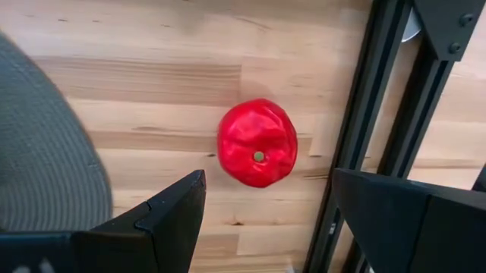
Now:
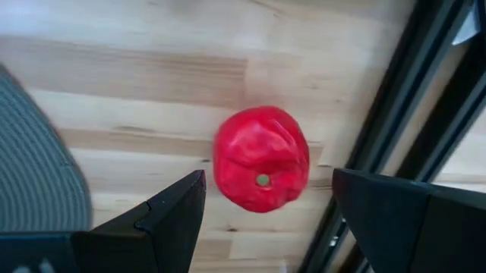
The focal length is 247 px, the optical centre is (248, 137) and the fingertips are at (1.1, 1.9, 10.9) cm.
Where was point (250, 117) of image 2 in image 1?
[246, 107]
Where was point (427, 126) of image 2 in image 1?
[399, 114]
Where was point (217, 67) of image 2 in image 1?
[217, 73]
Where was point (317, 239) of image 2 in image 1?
[317, 230]
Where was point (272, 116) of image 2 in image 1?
[263, 104]
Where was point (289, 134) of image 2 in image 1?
[277, 117]
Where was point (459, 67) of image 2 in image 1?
[415, 62]
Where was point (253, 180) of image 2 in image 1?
[251, 156]
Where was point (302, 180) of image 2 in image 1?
[292, 155]
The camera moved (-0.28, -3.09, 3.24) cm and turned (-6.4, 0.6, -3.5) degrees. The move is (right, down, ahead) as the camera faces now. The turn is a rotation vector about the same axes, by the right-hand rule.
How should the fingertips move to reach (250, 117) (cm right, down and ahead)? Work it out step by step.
In image 1: (246, 107)
Lens distortion: small
Without the rotation = (246, 107) rotated by (6.4, -0.6, 3.5) degrees = (246, 78)
Parallax in y = 78 − 117 = -39 px
Pixels from centre = 78 − 137 = -59 px
Depth = (focal length × move down − pixels from centre × move ahead) / parallax = (247 × (-3.09) − (-59) × 3.24) / (-39) = (-763.23 − (-191.16)) / (-39) = -572.07 / (-39) = 14.7 cm
Right of the camera = (x − centre x) × depth / focal length = (250 − 248) × 14.7 / 247 = 0.1 cm
Down from the camera = (y − centre y) × depth / focal length = (117 − 137) × 14.7 / 247 = -1.2 cm
From the fingertips = (right, down, depth) − fingertips = (0.1, -1.2, 14.7) − (1.1, 1.9, 10.9) = (-1.0, -3.1, 3.8) cm
Would closing now pinch that exact spot? no
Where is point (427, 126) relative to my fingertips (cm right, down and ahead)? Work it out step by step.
In image 1: (399, 114)
Lens distortion: small
Without the rotation = (399, 114) rotated by (6.4, -0.6, 3.5) degrees = (400, 95)
Parallax in y = 95 − 126 = -31 px
Pixels from centre = 95 − 137 = -42 px
Depth = (focal length × move down − pixels from centre × move ahead) / parallax = (247 × (-3.09) − (-42) × 3.24) / (-31) = (-763.23 − (-136.08)) / (-31) = -627.15 / (-31) = 20.2 cm
Right of the camera ≈ 14.9 cm
Down from the camera ≈ -0.9 cm
From the fingertips = (right, down, depth) − fingertips = (14.9, -0.9, 20.2) − (1.1, 1.9, 10.9) = (13.8, -2.8, 9.3) cm
Would closing now pinch that exact spot? no
